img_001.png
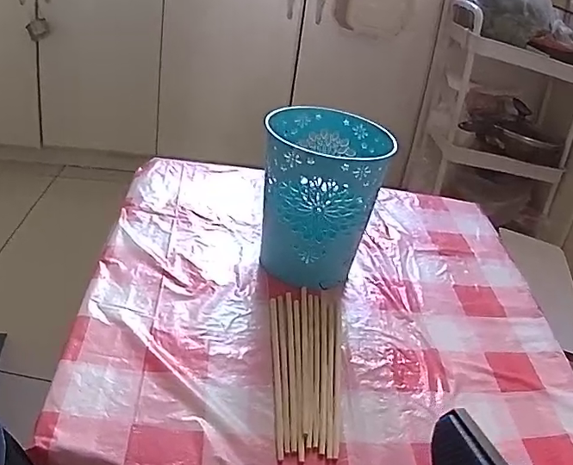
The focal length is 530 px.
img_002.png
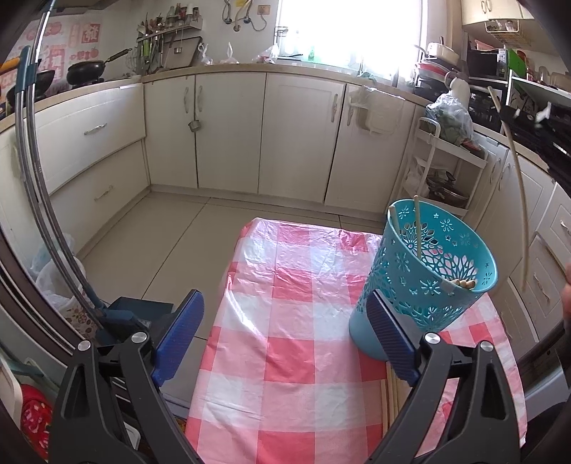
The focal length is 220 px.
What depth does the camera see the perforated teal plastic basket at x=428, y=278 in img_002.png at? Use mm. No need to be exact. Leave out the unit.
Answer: 126
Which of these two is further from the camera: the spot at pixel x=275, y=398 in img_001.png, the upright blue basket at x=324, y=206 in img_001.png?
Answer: upright blue basket at x=324, y=206 in img_001.png
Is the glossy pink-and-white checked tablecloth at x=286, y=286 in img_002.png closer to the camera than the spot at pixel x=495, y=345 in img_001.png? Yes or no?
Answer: Yes
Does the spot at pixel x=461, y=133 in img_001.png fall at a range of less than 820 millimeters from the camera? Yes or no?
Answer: No
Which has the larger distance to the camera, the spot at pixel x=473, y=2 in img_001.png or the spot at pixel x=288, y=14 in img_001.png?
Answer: spot at pixel x=288, y=14 in img_001.png
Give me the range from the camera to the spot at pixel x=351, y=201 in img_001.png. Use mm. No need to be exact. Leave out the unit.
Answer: 488
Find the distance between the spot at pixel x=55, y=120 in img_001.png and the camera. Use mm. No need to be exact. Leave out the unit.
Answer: 1452
